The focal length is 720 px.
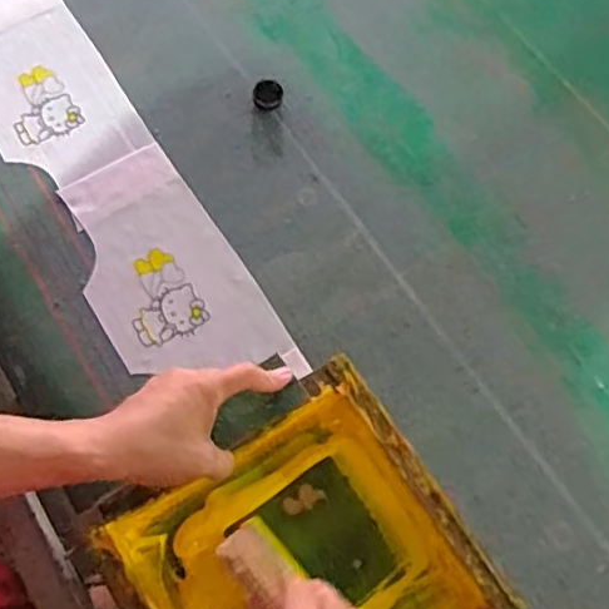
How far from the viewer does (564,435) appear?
63.3 centimetres

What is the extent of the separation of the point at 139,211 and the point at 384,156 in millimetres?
238

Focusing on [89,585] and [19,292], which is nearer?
[89,585]

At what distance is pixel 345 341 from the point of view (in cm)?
64.2

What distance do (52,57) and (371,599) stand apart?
582mm

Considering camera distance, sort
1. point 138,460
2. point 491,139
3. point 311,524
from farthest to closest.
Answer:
point 491,139 > point 311,524 > point 138,460

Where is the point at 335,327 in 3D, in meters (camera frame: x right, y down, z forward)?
(0.025, 0.020, 0.645)

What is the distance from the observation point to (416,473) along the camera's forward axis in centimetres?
56.8

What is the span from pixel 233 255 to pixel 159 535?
246mm

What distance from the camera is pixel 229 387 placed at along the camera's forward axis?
516 mm

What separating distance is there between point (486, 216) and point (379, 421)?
9.37 inches

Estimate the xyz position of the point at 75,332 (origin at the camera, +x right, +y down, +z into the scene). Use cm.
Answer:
(-20.0, 2.5, 61.5)

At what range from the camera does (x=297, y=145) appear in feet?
2.264

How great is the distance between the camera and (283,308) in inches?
25.27

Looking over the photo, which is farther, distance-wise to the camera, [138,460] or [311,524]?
[311,524]

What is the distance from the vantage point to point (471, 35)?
76.2 centimetres

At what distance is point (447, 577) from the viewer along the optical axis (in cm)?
58.5

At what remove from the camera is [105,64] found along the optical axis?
2.340 feet

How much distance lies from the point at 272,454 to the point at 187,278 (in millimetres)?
170

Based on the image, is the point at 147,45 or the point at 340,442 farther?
the point at 147,45

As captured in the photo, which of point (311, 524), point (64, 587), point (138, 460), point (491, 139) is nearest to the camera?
point (138, 460)

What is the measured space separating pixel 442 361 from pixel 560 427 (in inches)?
4.19

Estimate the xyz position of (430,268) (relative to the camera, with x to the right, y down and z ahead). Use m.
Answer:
(0.111, -0.033, 0.671)
